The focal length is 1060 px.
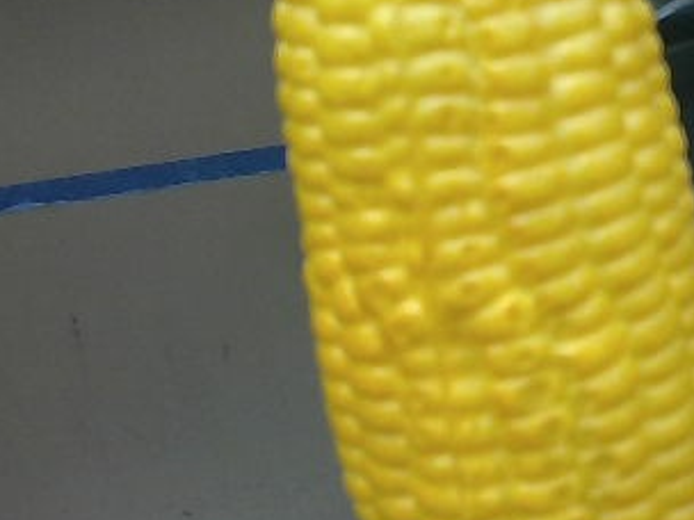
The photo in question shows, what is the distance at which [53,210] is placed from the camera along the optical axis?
381mm

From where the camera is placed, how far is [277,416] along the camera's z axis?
42.1cm

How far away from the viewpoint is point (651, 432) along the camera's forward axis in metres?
0.12

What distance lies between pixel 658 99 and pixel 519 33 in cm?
2.0

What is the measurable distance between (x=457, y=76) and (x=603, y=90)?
1.5 centimetres

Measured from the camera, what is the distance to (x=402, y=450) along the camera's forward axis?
0.12 meters

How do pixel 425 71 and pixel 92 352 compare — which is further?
pixel 92 352

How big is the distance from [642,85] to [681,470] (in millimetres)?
45

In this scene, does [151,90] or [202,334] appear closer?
[151,90]

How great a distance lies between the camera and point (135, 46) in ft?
1.15

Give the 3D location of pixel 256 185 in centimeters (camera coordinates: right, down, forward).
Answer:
(-3.1, -2.6, 37.4)

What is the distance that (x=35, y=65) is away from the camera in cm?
35.5

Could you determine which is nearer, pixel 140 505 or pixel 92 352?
pixel 92 352

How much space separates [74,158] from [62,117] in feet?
0.05

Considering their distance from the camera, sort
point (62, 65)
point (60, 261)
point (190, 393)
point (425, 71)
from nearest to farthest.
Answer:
1. point (425, 71)
2. point (62, 65)
3. point (60, 261)
4. point (190, 393)

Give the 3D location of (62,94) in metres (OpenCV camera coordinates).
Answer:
(-0.094, -0.055, 0.360)

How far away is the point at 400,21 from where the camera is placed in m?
0.10

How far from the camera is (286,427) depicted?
1.388 ft

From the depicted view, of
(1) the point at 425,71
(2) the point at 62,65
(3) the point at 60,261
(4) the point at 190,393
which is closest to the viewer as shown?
(1) the point at 425,71

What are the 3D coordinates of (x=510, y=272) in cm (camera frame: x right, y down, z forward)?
(1.7, 0.1, 10.7)

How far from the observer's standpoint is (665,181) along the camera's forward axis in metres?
0.11

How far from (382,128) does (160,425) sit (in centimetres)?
33.8

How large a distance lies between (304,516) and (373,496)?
0.33m
